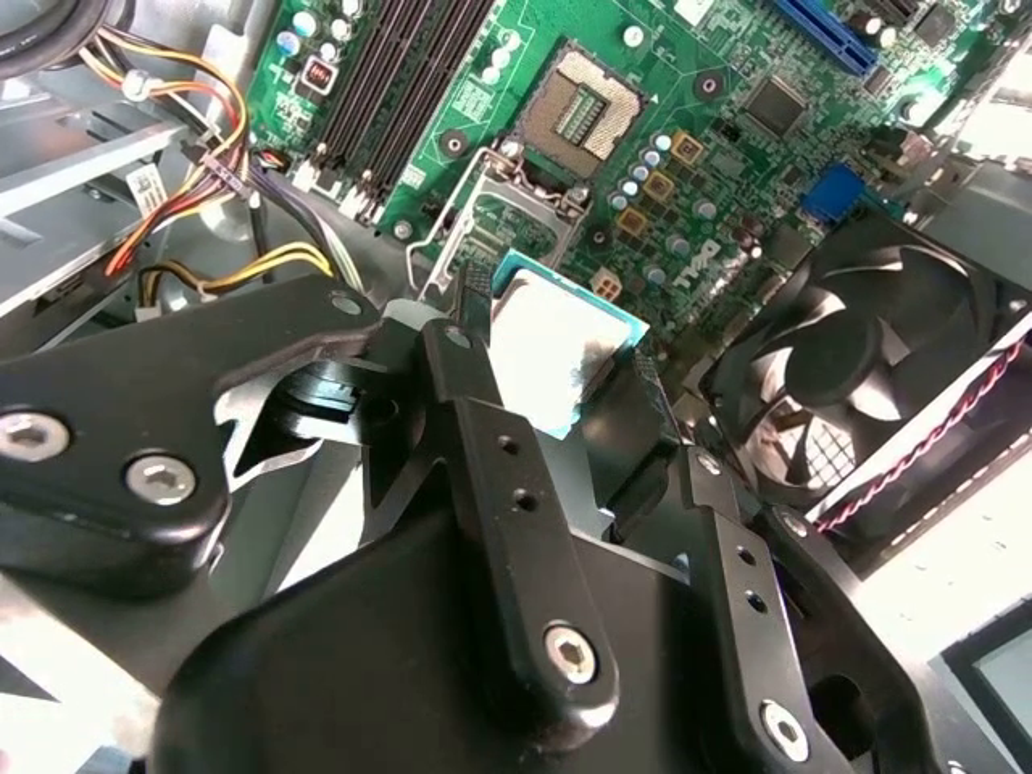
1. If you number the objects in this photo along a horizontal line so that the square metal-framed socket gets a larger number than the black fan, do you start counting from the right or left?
right
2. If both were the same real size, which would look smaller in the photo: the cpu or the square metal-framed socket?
the square metal-framed socket
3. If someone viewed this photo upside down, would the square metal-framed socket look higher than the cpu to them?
no
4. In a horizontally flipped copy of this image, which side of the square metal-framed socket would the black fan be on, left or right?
left
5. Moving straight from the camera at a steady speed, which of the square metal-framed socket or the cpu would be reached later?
the square metal-framed socket
